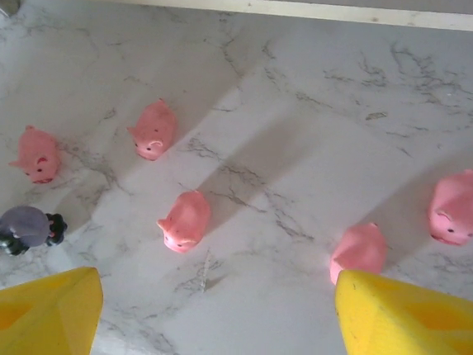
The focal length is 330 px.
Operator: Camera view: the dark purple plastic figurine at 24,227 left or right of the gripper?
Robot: left
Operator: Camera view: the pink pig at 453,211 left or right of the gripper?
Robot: right
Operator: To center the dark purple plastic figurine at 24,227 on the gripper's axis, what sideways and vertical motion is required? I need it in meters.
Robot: 0.14 m to the left, 0.07 m down
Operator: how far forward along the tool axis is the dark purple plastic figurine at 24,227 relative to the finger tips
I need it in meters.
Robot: 0.12 m
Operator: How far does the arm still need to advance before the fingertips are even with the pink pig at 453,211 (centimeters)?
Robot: 10 cm
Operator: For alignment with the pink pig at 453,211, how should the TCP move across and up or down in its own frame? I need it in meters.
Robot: 0.15 m to the right, 0.04 m down
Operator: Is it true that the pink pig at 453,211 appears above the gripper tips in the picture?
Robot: yes
